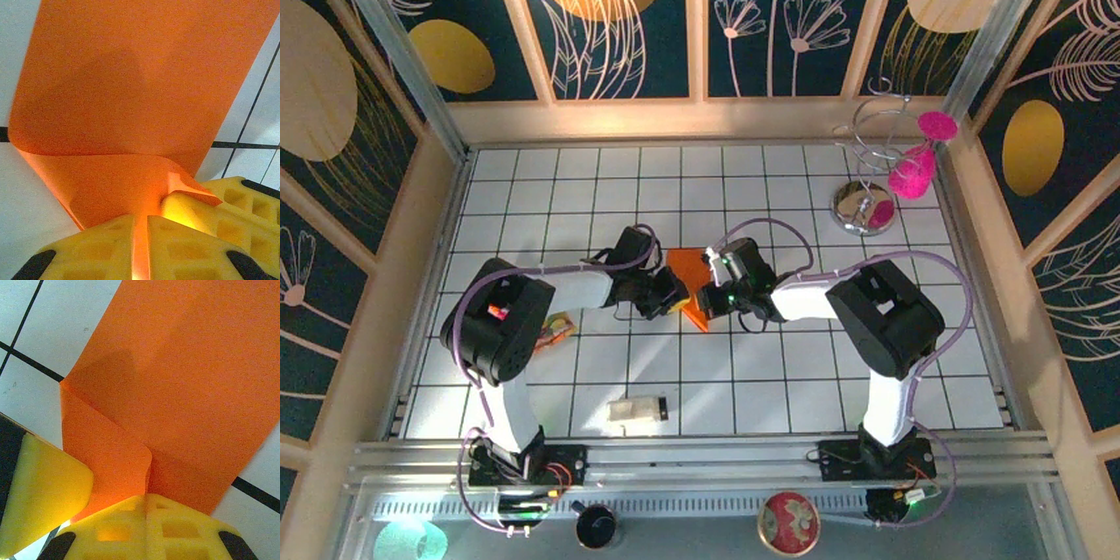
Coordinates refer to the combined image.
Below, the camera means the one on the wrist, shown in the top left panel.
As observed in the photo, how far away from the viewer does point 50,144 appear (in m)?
0.06

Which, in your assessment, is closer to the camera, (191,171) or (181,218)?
(181,218)

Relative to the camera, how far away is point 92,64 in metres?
0.06

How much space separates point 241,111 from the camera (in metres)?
0.14

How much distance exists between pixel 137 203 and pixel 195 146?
4.2 centimetres

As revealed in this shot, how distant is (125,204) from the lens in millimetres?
91

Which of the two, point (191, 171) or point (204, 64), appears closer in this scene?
point (204, 64)

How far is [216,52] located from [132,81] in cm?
4.5

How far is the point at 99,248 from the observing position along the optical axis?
71 millimetres

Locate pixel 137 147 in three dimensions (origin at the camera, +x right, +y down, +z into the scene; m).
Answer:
(-0.001, 0.003, 0.088)

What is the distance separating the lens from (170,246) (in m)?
0.07

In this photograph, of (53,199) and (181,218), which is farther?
(181,218)

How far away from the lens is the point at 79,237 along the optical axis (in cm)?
7.0

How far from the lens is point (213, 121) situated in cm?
11.8

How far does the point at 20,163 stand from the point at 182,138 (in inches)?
2.71

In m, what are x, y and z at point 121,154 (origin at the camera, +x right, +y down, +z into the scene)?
(-0.007, 0.005, 0.083)

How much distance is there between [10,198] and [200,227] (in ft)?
0.23
